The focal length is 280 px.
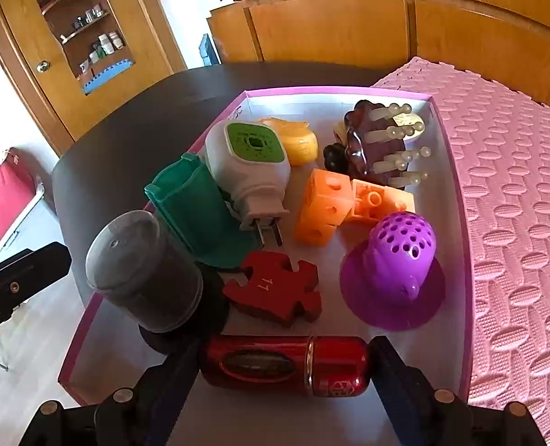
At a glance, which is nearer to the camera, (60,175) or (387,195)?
(387,195)

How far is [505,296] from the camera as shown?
114 mm

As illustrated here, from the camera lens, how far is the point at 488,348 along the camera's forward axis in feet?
0.329

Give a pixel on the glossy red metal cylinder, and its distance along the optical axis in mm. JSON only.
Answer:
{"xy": [286, 366], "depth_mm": 93}

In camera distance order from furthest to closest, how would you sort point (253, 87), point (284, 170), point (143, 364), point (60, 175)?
point (60, 175) > point (253, 87) > point (284, 170) > point (143, 364)

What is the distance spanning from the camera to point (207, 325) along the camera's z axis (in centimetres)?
13.1

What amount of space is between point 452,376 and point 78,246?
392mm

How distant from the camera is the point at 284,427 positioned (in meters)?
0.099

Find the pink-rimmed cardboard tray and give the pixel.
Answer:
[455,159]

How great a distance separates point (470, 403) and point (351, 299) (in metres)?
0.083

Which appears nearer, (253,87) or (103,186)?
(103,186)

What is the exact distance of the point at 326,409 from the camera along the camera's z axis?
101 millimetres

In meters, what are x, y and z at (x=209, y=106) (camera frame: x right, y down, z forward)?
(-0.114, -0.206, 0.451)

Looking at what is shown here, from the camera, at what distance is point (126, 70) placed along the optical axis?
1434 millimetres

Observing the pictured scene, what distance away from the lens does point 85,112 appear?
1340 millimetres

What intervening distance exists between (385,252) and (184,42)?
1.963 metres

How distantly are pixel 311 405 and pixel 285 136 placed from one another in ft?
0.552

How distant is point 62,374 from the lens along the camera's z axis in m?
0.104

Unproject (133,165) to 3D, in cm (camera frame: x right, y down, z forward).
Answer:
(-21.2, -9.4, 38.1)
